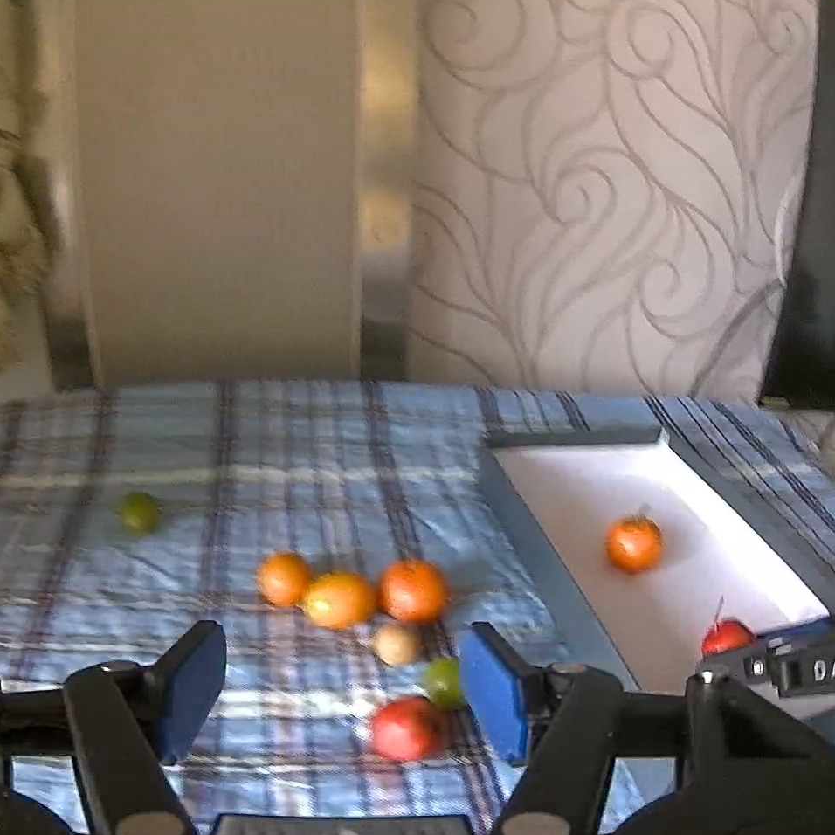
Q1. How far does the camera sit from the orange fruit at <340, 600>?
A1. 354 mm

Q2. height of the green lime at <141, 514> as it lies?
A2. 19 mm

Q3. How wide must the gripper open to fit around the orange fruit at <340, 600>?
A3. 40 mm

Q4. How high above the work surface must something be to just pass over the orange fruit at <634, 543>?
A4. 34 mm

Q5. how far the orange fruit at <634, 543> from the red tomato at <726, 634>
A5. 117 mm

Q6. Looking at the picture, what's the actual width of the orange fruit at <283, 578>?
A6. 31 mm

